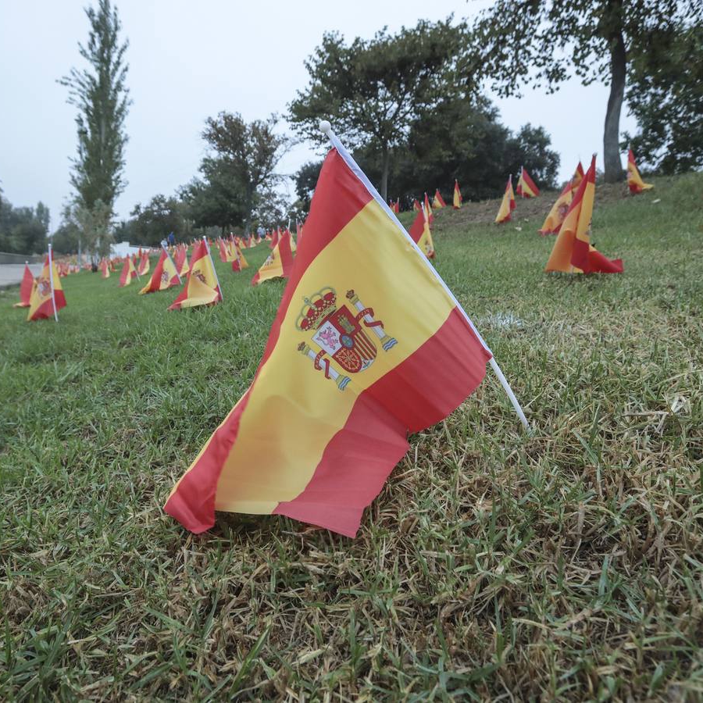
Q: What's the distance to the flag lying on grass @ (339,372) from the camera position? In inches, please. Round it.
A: 21 inches
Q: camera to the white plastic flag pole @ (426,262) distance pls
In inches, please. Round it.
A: 22 inches
